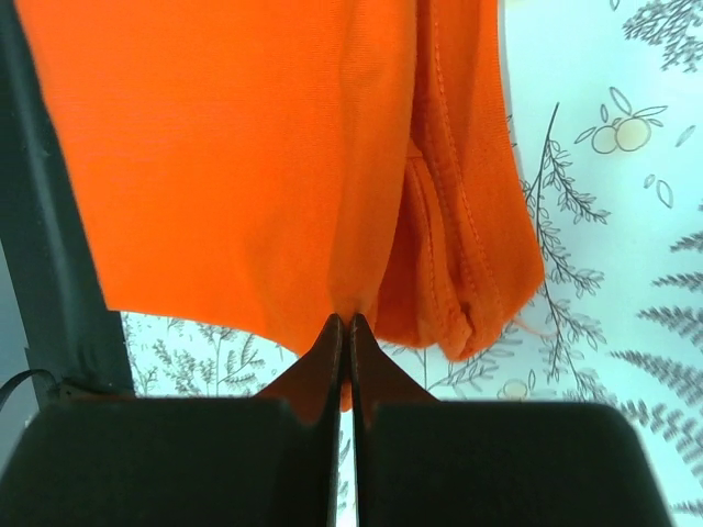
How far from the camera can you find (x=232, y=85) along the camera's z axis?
0.172 m

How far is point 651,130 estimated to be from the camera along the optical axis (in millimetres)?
135

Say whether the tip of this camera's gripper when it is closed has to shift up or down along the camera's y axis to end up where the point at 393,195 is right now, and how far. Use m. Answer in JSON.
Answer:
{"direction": "up", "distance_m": 0.043}

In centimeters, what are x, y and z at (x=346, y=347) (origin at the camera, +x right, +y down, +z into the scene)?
(-0.1, 2.1, 11.7)

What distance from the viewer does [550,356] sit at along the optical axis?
0.168 metres

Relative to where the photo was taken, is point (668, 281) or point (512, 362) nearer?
point (668, 281)

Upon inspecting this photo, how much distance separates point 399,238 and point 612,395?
101 mm

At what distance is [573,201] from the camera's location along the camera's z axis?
0.150m

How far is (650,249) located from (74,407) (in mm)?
166

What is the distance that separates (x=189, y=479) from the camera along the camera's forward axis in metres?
0.030

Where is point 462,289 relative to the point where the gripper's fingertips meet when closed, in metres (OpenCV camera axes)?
(0.043, -0.011, 0.014)

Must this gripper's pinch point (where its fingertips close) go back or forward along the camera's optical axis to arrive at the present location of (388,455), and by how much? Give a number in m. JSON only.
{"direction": "back", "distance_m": 0.117}

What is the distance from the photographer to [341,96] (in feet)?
0.493

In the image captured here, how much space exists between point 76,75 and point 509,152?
0.616ft

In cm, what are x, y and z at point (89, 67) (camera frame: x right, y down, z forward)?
(-11.5, -8.8, 18.7)

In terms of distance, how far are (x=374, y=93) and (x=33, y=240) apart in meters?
0.292

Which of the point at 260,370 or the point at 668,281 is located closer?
the point at 668,281

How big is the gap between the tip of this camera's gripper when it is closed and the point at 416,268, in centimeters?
3.7

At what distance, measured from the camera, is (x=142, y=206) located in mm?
204

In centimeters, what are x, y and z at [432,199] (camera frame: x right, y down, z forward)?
(2.9, -2.5, 15.8)

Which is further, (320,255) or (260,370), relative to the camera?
(260,370)

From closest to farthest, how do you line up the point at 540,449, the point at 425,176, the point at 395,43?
the point at 540,449, the point at 395,43, the point at 425,176

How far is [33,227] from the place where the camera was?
29.9 cm

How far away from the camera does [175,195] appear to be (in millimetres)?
197

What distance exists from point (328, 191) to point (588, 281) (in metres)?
0.102

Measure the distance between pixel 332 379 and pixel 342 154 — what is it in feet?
0.317

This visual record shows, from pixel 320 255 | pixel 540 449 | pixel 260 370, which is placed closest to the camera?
pixel 540 449
